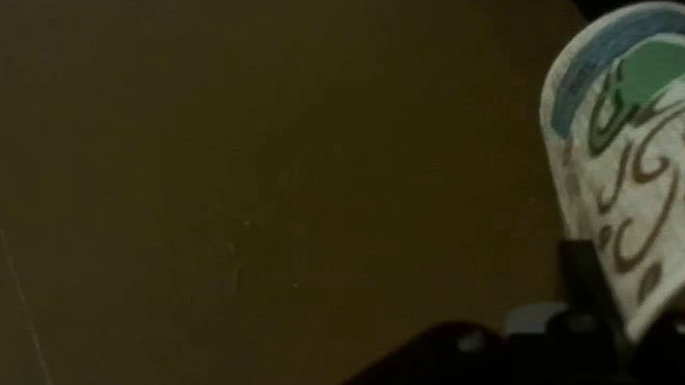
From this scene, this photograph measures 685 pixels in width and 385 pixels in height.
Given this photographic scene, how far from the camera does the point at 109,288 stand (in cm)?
40.4

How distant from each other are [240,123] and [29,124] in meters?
0.112

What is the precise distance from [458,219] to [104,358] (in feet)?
0.685

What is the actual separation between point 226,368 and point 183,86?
184 mm

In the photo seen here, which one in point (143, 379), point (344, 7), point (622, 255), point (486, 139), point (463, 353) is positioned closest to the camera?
point (463, 353)

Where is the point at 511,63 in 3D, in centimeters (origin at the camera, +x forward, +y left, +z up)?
(55.1, -12.3, 9.4)

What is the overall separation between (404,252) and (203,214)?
11.4cm

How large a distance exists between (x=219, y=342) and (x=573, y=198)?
264 mm

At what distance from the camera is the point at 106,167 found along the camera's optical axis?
1.459 ft

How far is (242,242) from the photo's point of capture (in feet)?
1.415

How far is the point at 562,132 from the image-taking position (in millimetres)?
186

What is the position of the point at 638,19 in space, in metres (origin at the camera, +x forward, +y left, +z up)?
(0.185, -0.073, 0.043)

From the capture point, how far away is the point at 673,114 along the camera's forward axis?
146 mm

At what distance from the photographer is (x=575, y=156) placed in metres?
0.172

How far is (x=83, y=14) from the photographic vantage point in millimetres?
506

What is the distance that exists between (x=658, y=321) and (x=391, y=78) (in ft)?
1.346

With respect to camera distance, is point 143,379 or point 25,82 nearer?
point 143,379

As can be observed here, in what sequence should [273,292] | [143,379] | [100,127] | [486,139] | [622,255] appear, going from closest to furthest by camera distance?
[622,255] → [143,379] → [273,292] → [100,127] → [486,139]

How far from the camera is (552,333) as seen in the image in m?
0.122

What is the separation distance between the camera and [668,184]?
0.441 feet

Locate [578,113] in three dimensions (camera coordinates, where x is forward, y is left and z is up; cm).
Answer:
(17.8, -5.6, 1.9)

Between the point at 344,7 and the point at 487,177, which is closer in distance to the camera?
the point at 487,177
